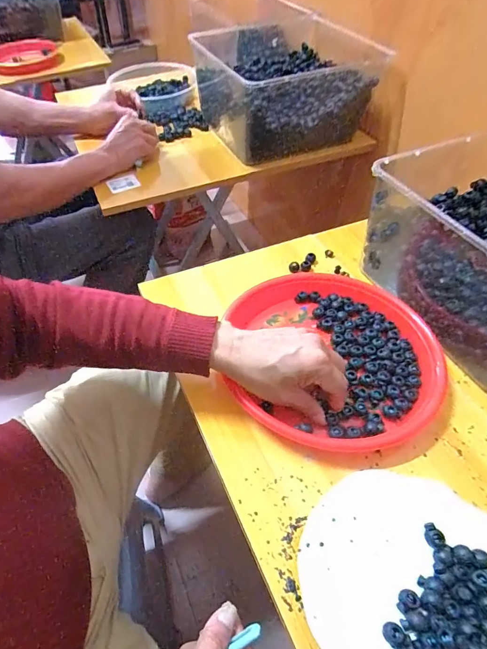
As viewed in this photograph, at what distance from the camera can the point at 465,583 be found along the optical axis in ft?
0.972

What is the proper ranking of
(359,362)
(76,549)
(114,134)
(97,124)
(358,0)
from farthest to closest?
(358,0), (97,124), (114,134), (359,362), (76,549)

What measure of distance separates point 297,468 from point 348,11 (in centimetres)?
116.6

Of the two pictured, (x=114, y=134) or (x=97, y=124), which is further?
(x=97, y=124)

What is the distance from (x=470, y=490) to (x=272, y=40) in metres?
1.036

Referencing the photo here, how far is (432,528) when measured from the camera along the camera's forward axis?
13.09 inches

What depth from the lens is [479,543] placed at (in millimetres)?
322

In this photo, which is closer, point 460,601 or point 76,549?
point 460,601

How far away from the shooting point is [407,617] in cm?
28.4

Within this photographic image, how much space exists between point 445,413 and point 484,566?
15.9 cm

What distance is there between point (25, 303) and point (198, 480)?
2.082 feet

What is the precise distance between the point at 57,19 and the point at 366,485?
166.7 centimetres

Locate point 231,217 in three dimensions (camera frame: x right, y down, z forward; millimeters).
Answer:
(-77, -428, 1605)

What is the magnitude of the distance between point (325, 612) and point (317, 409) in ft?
0.599

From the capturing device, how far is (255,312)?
518 millimetres

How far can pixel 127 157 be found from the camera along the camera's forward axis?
73.6 centimetres

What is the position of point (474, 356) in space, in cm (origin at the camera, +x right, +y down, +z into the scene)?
(25.5, 4.5, 45.5)

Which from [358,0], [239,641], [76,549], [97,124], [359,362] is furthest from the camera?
[358,0]

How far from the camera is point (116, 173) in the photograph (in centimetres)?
75.7

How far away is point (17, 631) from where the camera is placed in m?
0.263

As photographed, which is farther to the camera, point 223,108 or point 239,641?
point 223,108

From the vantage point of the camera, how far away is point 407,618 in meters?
0.284

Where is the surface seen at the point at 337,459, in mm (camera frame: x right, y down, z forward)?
(95, 148, 384)
